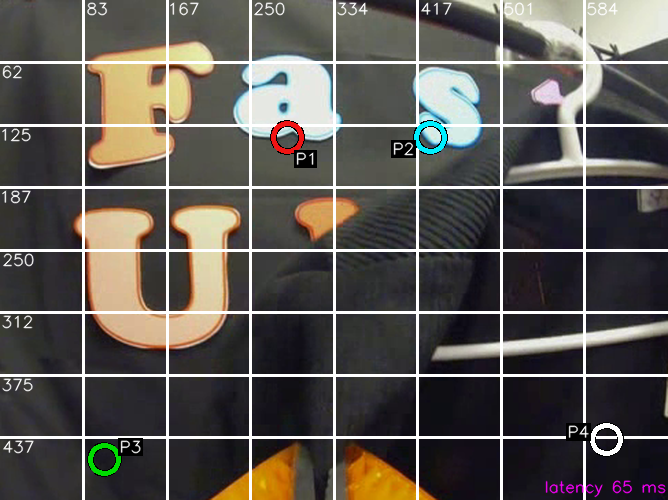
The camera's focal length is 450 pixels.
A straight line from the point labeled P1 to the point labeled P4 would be 80.3 cm long.
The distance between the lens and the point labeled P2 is 92.9 cm.
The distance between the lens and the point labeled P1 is 85.1 cm.
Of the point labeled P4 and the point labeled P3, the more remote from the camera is the point labeled P3.
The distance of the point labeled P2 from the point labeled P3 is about 108.1 cm.
